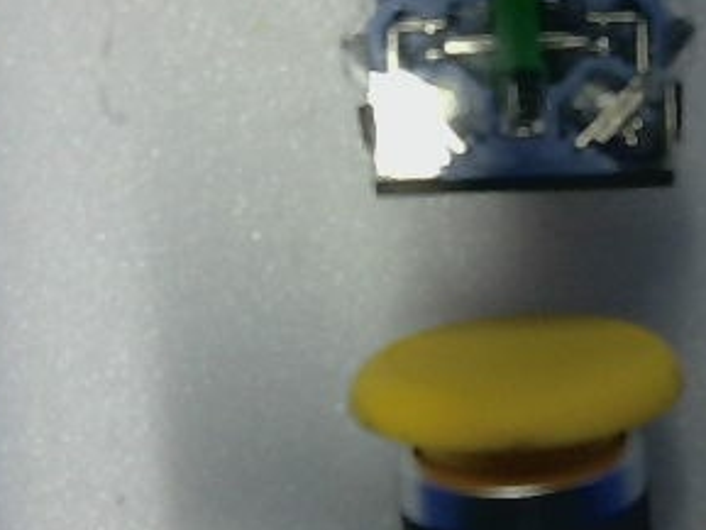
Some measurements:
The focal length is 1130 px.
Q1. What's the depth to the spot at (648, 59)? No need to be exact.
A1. ~12 cm

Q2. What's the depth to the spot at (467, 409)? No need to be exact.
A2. ~12 cm

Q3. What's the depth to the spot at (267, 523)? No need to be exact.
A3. ~16 cm

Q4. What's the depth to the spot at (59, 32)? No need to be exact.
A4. ~15 cm

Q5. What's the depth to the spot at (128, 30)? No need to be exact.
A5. ~15 cm

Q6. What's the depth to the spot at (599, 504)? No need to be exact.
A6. ~12 cm

